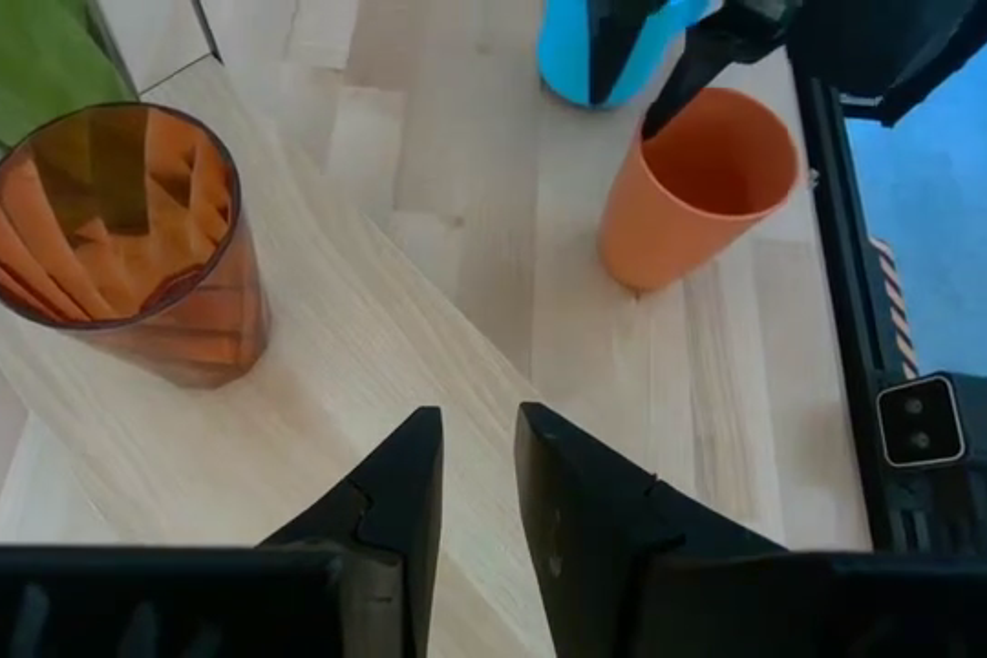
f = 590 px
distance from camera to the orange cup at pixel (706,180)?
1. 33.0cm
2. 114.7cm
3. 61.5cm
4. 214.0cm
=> 1.
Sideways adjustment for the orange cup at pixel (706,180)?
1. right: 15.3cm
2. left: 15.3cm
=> 1.
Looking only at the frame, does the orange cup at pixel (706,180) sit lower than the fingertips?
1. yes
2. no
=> 2.
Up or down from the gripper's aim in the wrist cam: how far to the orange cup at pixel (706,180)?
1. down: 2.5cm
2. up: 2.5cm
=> 2.
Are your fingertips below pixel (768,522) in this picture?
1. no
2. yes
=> 1.
